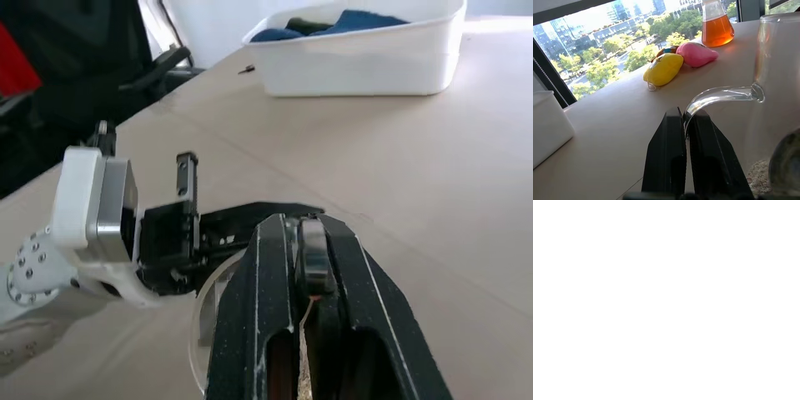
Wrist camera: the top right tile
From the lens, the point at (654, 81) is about 378 millimetres away.
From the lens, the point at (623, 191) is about 181 millimetres away.
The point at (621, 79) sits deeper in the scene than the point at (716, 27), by 105 millimetres.
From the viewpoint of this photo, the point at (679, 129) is 73 millimetres away.
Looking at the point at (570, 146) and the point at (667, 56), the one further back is the point at (667, 56).
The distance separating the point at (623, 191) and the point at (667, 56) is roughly 292 millimetres.
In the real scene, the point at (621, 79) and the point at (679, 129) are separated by 521 millimetres, point to point.
